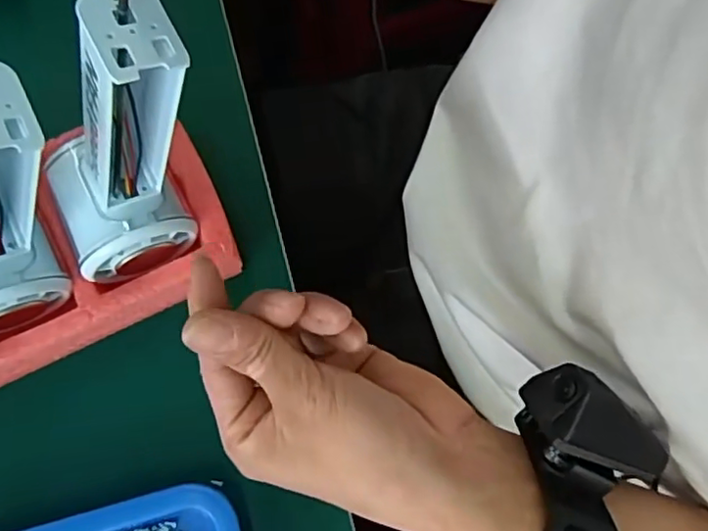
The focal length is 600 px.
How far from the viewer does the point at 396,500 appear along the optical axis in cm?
22.9

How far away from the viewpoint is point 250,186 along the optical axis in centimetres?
33.9

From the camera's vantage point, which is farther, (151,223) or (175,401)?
(175,401)

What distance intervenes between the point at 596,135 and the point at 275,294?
0.485 feet

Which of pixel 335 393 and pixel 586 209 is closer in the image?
pixel 335 393

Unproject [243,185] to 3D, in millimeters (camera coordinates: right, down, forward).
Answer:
(-63, -45, 340)

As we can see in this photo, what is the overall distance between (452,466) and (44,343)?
0.611 feet

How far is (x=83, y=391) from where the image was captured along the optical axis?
1.078 ft

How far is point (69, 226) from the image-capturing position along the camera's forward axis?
273mm

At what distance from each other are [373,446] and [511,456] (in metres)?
0.067

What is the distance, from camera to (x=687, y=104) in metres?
0.201

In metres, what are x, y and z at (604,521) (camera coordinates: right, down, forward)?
(0.102, 0.105, 0.256)

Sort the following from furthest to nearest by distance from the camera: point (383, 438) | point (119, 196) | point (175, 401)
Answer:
point (175, 401), point (119, 196), point (383, 438)

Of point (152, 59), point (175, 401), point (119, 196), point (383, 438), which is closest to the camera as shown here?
point (152, 59)

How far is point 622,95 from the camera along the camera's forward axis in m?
0.235

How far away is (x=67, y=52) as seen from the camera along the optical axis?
0.409 m

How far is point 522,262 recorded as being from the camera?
33.5 cm

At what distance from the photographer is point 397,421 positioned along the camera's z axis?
0.237 m

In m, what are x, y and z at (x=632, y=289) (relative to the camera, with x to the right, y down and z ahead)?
(0.109, 0.009, 0.246)

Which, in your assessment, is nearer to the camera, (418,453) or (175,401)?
(418,453)

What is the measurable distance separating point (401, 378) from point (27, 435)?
0.678ft

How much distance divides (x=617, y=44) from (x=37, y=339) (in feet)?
0.889

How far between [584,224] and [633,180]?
4.5cm
